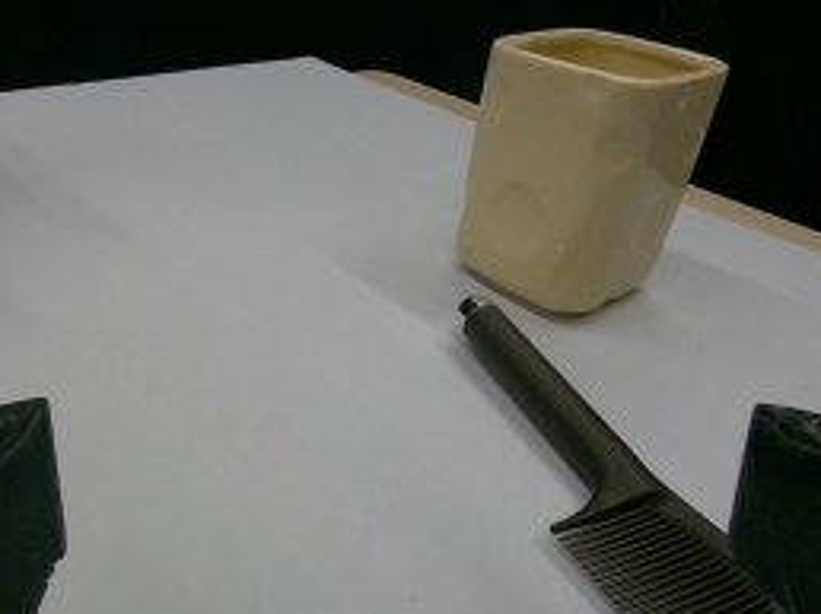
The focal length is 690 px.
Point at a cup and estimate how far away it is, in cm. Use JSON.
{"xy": [596, 97], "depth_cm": 26.5}
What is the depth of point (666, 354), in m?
0.309
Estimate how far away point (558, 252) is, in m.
0.305
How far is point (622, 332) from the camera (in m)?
0.322
